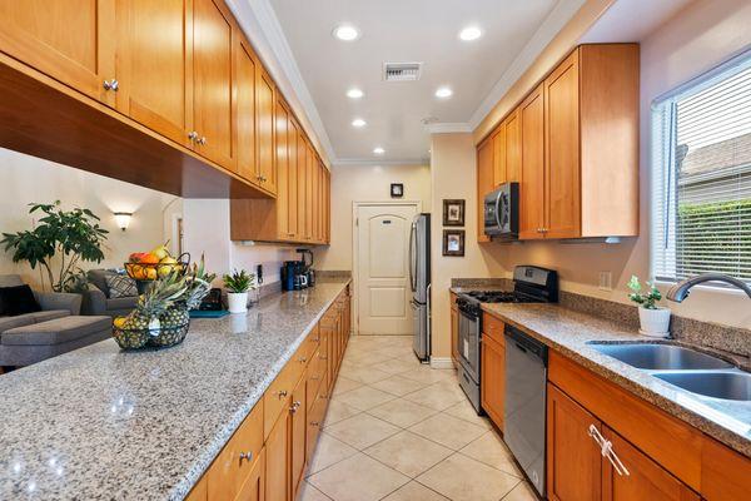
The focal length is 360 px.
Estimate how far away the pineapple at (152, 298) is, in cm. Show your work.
Edge pixels: (183, 273), (149, 334)
Real span ≈ 26.5 cm
Apparent span = √((183 − 149)² + (334 − 273)²) = 70 px
Depth = focal length × real span ÷ apparent span = 360 × 26.5 ÷ 70 = 136.3 cm
